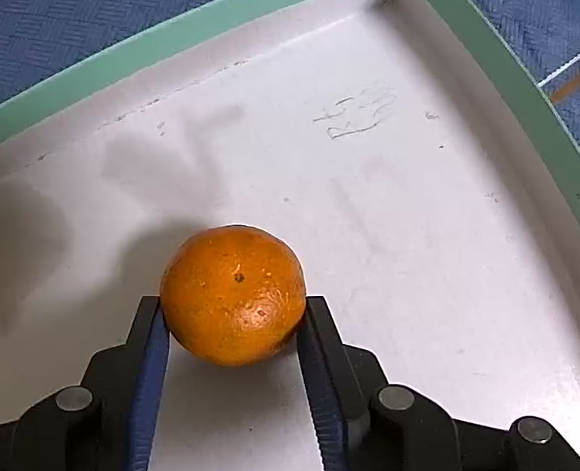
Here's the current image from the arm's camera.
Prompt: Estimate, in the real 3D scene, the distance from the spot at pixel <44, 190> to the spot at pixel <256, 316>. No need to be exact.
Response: 90 mm

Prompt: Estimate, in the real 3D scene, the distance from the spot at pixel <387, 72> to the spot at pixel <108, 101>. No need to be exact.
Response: 95 mm

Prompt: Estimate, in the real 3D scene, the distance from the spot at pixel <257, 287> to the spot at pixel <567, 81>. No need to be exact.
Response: 145 mm

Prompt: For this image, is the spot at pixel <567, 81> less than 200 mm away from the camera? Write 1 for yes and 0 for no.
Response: 1

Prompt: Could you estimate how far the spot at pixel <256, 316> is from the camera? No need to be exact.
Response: 104 mm

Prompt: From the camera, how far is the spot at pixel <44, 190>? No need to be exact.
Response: 143 mm

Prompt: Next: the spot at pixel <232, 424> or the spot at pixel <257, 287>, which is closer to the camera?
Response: the spot at pixel <257, 287>

